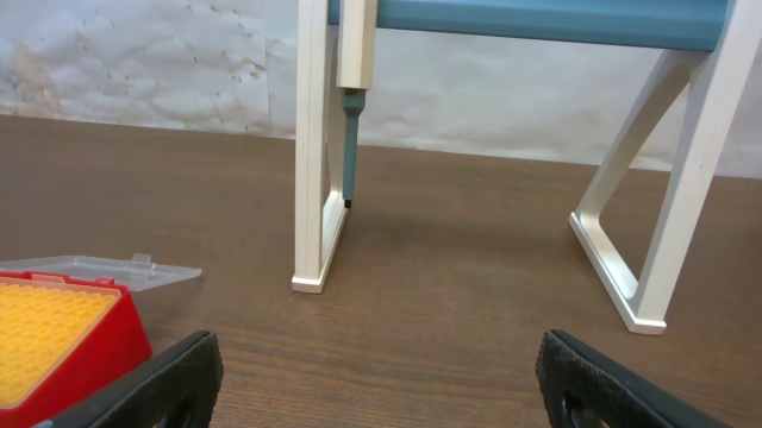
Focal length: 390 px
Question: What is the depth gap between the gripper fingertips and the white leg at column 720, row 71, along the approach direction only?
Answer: It's 19 centimetres.

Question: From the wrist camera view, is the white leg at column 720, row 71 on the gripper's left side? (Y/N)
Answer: N

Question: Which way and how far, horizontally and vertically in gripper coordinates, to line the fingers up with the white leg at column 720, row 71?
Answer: Go 21 centimetres to the right and 4 centimetres up.

